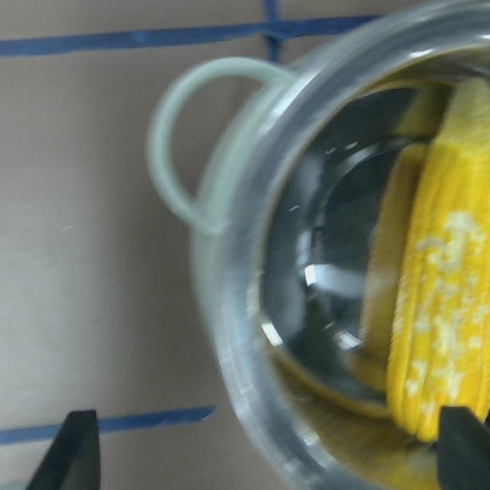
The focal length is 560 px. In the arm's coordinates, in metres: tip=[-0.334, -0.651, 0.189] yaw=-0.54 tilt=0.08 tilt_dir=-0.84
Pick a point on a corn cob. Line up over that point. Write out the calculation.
Corn cob: at (453, 282)
Where the gripper would land: (238, 341)
Offset right in the image ≈ 0.115 m
Offset up in the image ≈ 0.010 m
Image right, in the arm's axes = (cos(yaw), sin(yaw)) = (cos(-0.54), sin(-0.54)) = (0.858, -0.514)
Image up, in the arm's axes = (-sin(yaw), cos(yaw)) = (0.514, 0.858)
Move = offset right × image right + offset up × image up = 0.115 × (0.858, -0.514) + 0.010 × (0.514, 0.858) = (0.104, -0.051) m
Goal = tip + move = (-0.334, -0.651) + (0.104, -0.051) = (-0.230, -0.702) m
Distance to move = √(0.104² + (-0.051)²) = 0.116 m
Lined up to begin with (within 0.02 m)? 0.116 ≥ 0.02, so no
